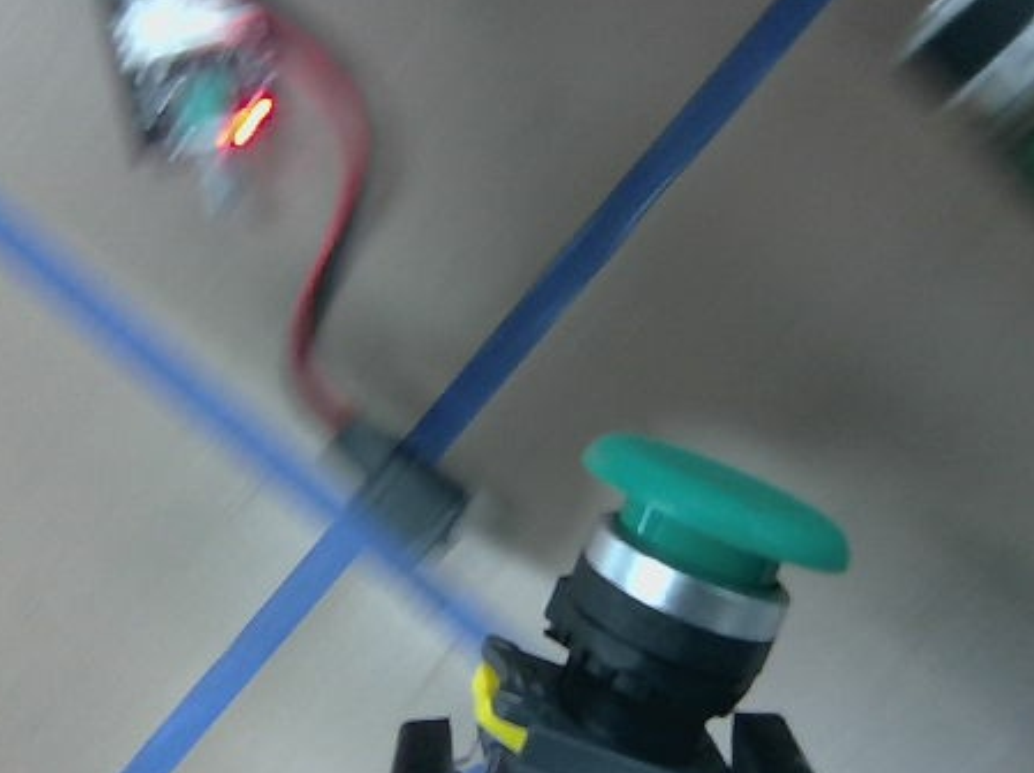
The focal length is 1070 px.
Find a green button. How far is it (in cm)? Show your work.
Pixel: (696, 514)
Edges: (588, 468), (832, 572)
Size in the image = sqrt((832 - 588)**2 + (572 - 468)**2) = 265 px
Actual size ~ 3.9 cm
Depth = focal length * actual size / size in the image = 1070 * 3.9 / 265 = 15.7 cm
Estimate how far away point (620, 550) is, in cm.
15.3
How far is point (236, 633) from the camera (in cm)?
28.0
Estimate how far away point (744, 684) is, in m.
0.152
